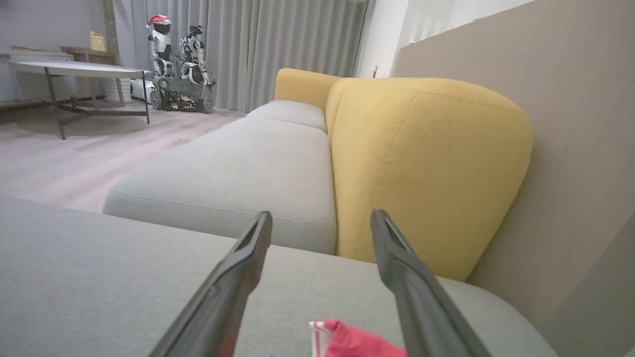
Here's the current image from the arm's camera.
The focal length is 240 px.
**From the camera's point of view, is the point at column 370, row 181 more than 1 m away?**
nope

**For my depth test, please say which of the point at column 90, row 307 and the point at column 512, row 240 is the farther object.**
the point at column 512, row 240

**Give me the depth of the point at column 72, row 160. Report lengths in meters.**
1.350 m

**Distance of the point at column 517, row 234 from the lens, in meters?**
0.482 m

